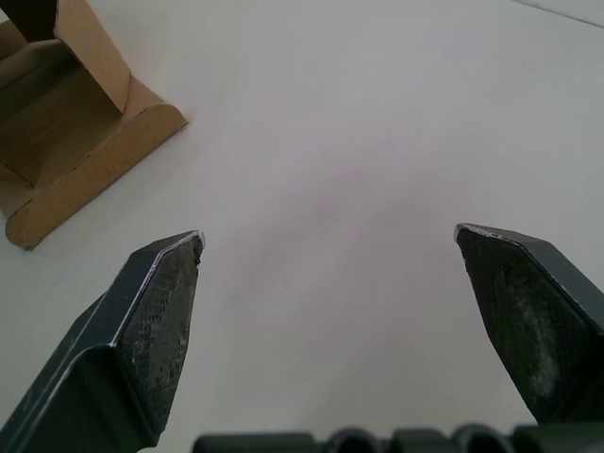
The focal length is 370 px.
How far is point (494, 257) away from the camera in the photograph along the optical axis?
0.082 m

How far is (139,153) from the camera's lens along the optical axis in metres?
0.202

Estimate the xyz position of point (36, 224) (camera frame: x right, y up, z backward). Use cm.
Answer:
(-13.4, -0.1, -18.5)

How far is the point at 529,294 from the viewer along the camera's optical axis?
7.0cm

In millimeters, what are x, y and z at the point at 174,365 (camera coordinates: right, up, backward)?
(-26, -30, -76)

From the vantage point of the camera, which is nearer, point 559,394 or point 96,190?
point 559,394

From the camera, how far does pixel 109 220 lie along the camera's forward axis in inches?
7.28

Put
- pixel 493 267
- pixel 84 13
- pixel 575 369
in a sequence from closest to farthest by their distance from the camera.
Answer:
pixel 575 369 → pixel 493 267 → pixel 84 13

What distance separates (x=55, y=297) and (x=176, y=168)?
82mm

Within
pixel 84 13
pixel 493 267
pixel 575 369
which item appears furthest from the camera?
pixel 84 13

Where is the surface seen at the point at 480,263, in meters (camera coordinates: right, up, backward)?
(0.043, -0.010, -0.089)

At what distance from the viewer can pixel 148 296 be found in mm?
66

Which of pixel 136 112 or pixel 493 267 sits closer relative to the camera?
pixel 493 267

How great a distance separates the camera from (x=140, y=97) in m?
0.212

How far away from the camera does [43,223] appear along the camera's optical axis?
18.7 centimetres

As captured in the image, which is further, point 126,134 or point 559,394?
point 126,134

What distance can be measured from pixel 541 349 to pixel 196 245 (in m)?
0.079

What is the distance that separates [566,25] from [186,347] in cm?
24.3

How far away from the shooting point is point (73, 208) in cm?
19.2

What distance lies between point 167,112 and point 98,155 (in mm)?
42

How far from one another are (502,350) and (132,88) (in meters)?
0.227

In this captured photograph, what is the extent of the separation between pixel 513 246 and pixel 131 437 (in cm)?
8.1

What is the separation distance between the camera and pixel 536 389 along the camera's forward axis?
68 millimetres
